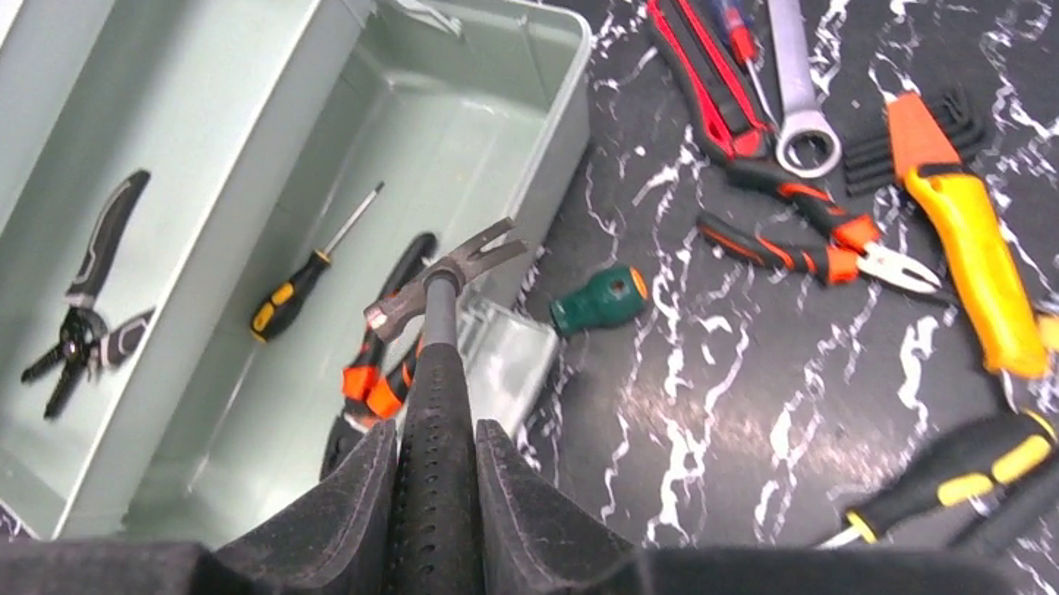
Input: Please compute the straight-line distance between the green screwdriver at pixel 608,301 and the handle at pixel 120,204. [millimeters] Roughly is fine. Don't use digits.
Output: Three hundred twenty-seven millimetres.
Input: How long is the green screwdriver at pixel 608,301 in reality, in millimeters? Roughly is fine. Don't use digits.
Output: Sixty-three millimetres.
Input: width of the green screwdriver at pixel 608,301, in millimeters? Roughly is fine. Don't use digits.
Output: Thirty-two millimetres.
